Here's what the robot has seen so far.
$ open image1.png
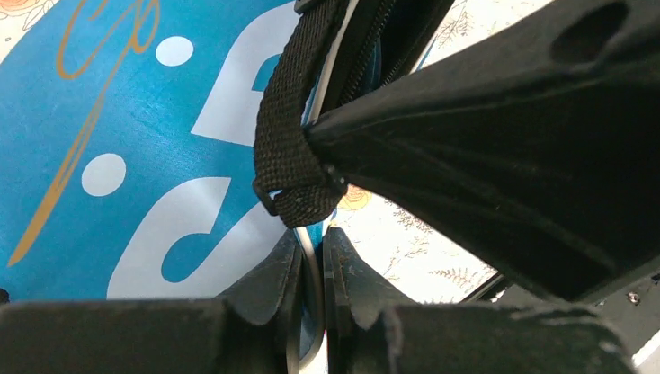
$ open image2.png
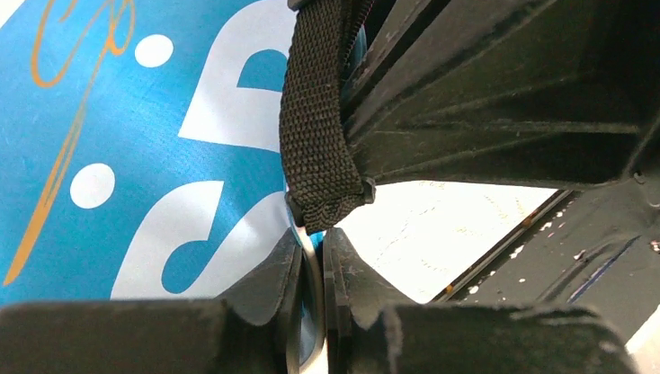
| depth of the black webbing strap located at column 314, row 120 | 9.9cm |
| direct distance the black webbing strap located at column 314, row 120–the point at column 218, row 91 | 10.2cm |
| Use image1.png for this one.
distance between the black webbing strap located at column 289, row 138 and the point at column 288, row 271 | 3.4cm |
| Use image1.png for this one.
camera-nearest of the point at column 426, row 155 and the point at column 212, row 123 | the point at column 426, row 155 |
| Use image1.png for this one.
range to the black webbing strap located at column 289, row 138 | 10.1cm |
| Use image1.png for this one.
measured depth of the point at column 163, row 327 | 3.2cm |
